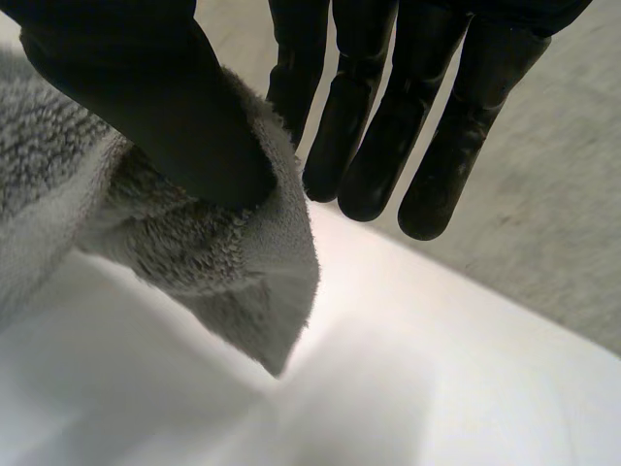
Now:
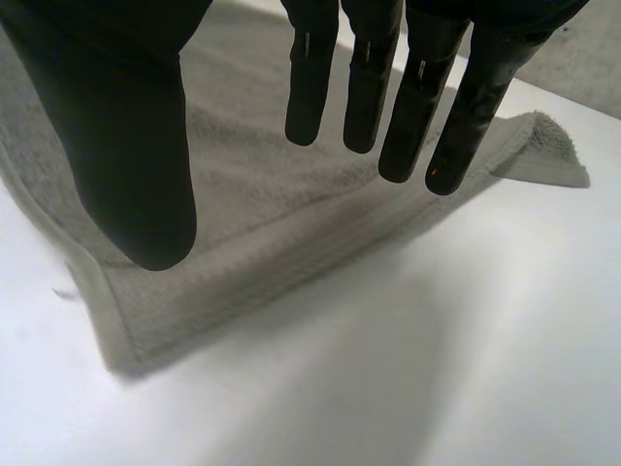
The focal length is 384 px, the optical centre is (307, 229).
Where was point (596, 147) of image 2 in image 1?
[413, 273]
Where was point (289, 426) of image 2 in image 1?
out of view
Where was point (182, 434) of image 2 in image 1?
out of view
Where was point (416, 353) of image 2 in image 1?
out of view
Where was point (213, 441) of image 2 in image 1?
out of view
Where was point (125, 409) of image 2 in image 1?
out of view
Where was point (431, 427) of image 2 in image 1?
out of view
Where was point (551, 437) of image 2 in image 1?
out of view
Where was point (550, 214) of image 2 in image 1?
[367, 339]
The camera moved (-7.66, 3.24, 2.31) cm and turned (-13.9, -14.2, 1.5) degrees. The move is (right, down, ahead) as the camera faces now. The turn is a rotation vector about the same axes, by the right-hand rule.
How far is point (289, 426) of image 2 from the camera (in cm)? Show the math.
Match in image 1: out of view, so can't triangulate
Depth by eye ≈ 24.0 cm
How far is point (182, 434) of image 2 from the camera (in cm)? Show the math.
Match in image 1: out of view, so can't triangulate
Depth by eye ≈ 23.2 cm
